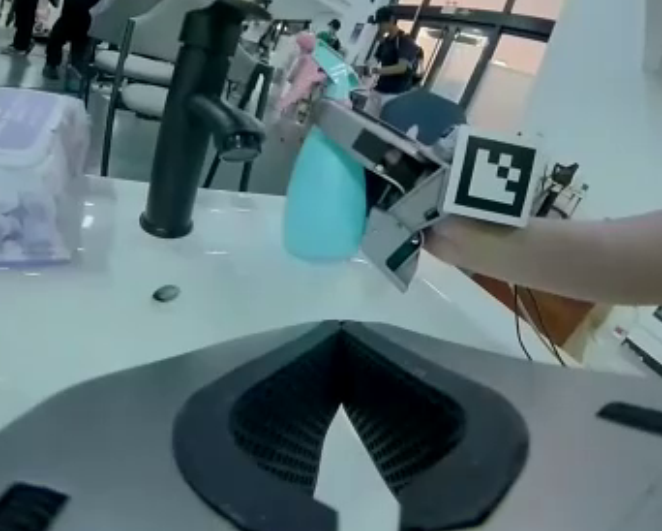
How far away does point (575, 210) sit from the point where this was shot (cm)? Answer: The depth is 238.4 cm.
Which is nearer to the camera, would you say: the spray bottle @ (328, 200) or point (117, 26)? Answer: The spray bottle @ (328, 200), I think.
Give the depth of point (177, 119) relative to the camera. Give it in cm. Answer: The depth is 17.3 cm.
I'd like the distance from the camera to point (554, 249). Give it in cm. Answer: I'd say 18.5 cm.
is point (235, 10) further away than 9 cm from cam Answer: yep
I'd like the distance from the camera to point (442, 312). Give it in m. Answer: It's about 0.322 m away.
